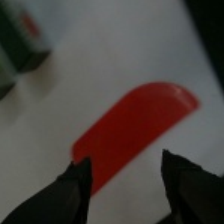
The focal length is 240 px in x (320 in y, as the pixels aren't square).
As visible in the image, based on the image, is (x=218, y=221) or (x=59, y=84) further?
(x=59, y=84)

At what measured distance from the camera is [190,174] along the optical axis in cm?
10.6

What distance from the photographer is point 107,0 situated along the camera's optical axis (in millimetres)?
196

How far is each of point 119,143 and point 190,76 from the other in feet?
0.247

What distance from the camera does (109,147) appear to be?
214 mm

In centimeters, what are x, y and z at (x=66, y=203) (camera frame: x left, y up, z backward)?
(1.8, -2.7, -9.0)

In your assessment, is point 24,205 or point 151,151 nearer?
point 24,205

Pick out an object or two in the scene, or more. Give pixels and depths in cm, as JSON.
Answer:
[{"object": "red knife", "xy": [131, 131], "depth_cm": 21.1}]

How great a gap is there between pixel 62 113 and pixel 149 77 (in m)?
0.081

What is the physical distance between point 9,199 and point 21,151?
0.135ft

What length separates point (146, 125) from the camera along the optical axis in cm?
20.9

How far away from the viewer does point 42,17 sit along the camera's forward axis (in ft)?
0.660

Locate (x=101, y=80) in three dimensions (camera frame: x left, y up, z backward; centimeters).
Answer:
(0.9, 2.0, -20.6)

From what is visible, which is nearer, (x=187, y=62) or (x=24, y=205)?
(x=24, y=205)

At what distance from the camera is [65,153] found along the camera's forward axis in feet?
0.716

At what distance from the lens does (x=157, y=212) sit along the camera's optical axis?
221 millimetres

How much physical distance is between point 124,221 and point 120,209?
0.034 ft

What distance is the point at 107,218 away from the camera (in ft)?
0.740
